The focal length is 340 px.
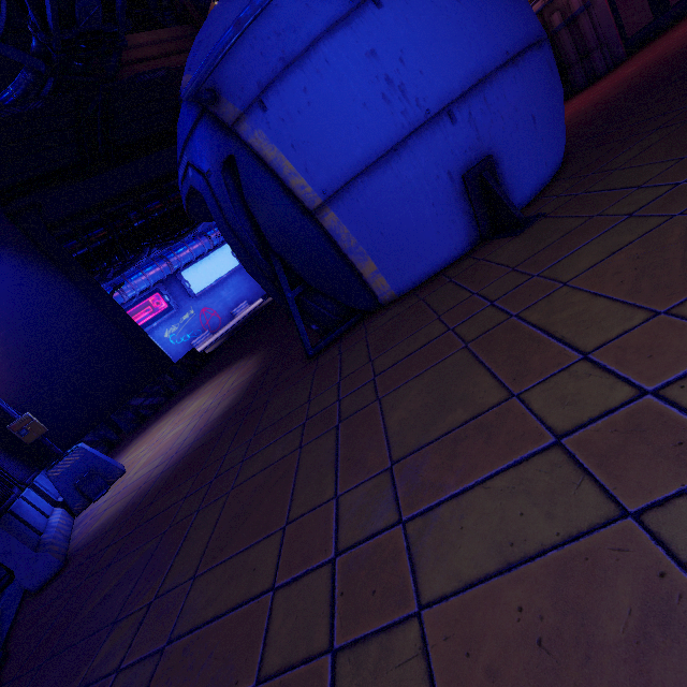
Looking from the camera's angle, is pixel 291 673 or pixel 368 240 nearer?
pixel 291 673

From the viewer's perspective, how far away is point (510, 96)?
4.39 metres

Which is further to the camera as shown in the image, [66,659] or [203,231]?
[203,231]

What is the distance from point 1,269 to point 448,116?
17.1m

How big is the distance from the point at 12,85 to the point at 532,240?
17.7 meters

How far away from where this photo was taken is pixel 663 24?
445 inches

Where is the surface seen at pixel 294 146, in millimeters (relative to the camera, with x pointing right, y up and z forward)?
(-610, 2460, 4289)

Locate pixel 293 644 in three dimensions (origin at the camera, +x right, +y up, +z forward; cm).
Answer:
(-24, -144, 164)

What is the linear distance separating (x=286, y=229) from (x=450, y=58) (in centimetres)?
283

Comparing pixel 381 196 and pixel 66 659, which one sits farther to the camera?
pixel 381 196

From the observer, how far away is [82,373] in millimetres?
14195

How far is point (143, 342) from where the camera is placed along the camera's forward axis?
52.5 ft

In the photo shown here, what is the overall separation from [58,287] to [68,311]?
3.52 feet

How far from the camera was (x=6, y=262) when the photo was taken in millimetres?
13359

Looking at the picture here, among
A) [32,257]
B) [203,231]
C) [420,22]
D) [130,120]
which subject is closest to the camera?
[420,22]

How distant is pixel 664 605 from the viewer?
1.00 meters

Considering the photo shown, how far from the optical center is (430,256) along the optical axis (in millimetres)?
4863

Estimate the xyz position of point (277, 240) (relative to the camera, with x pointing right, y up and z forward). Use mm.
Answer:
(-953, 1481, 4961)

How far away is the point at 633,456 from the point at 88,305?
1805cm

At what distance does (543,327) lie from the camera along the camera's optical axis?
243 centimetres

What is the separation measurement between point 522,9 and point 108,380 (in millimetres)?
17113

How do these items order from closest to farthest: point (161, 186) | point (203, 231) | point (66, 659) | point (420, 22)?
point (66, 659) < point (420, 22) < point (161, 186) < point (203, 231)

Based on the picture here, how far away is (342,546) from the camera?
1.94m
